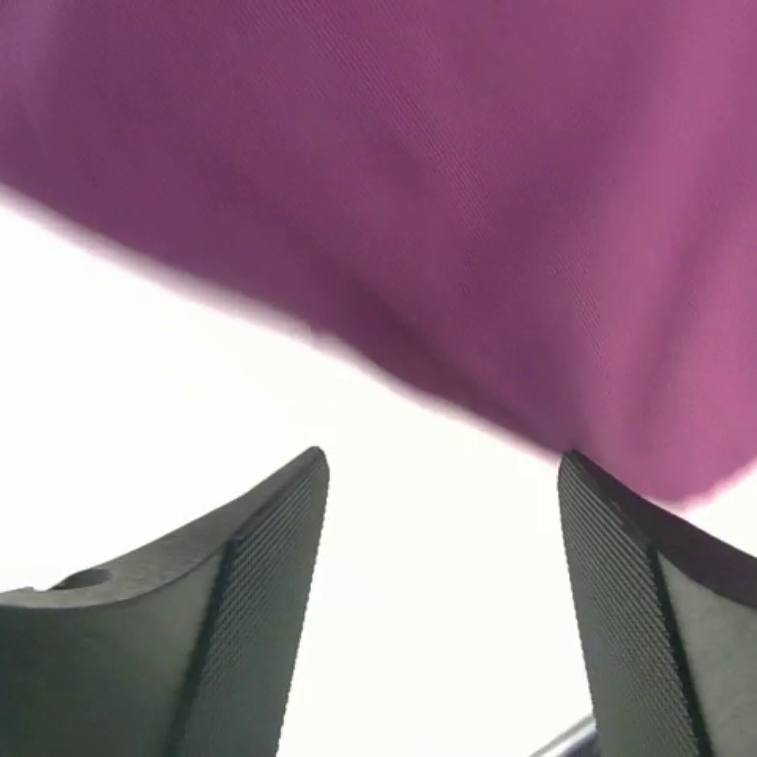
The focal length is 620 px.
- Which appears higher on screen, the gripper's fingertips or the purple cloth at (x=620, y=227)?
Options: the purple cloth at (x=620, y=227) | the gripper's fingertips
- the purple cloth at (x=620, y=227)
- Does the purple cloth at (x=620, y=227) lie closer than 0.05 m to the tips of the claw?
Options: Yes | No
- No
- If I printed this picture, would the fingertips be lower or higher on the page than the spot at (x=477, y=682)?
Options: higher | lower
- higher
